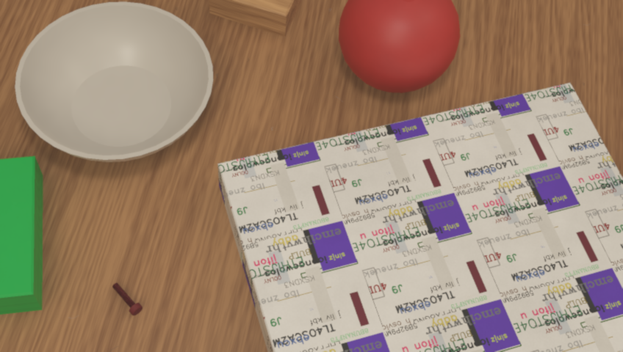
1. Camera distance of the bolt @ column 128, row 300 (inches)? A rough figure will do. Leave out the unit.
20
2. Depth to the point at column 488, row 334, please. Give it in inches. A rough figure will do. Leave out the unit.
19
3. Q: distance between the bolt @ column 128, row 300 and the bowl @ column 114, row 81 (inches)? A rough figure will do. Leave out the unit.
6
4. Which is closer to where the photo was taken from, the point at column 598, row 15 or the point at column 531, row 292?
point at column 531, row 292
5. Depth of the bowl @ column 114, row 81 from the viewer (inches)? A rough figure will do. Leave out the unit.
23
6. Compare the depth of the point at column 99, row 28 and the point at column 30, row 279. Which is farther?
point at column 99, row 28
7. Compute the depth of the point at column 33, row 83 in camera coordinates. Give it in inches. A rough figure will do. Leave out the unit.
22
8. How far apart, point to point, are the point at column 531, row 292 and the point at column 99, row 28 (inches)? A rough figure will do. Leave out the unit.
13
